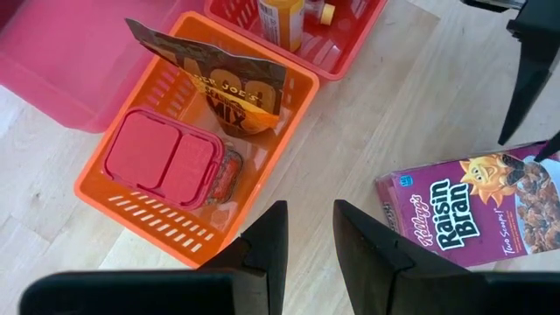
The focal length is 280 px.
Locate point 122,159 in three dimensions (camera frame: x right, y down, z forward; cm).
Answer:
(-9.3, -0.1, 16.4)

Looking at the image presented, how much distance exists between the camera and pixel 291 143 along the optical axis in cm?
24.7

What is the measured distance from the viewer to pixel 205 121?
25.1 centimetres

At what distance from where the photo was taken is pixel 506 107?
0.245m

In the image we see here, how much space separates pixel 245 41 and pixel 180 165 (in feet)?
0.322

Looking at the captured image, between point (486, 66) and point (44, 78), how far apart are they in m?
0.402

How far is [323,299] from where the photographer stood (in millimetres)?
232

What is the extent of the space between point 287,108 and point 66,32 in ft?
0.725

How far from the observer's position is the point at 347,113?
24.9 cm

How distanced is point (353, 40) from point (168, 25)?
169mm

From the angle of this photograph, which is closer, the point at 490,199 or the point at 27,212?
the point at 490,199

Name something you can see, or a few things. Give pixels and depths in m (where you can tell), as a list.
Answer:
- orange bin (226,220)
- red bin (301,35): 0.229 m
- pink case (162,162): 0.162 m
- dark packet (214,83): 0.154 m

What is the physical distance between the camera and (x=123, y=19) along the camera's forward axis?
0.263 meters

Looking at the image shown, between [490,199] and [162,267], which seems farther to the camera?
[162,267]

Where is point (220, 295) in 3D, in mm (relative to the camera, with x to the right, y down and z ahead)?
(-8, 17, 36)

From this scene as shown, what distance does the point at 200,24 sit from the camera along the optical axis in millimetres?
201

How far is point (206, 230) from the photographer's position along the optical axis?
0.232 meters

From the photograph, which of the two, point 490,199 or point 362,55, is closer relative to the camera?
point 490,199
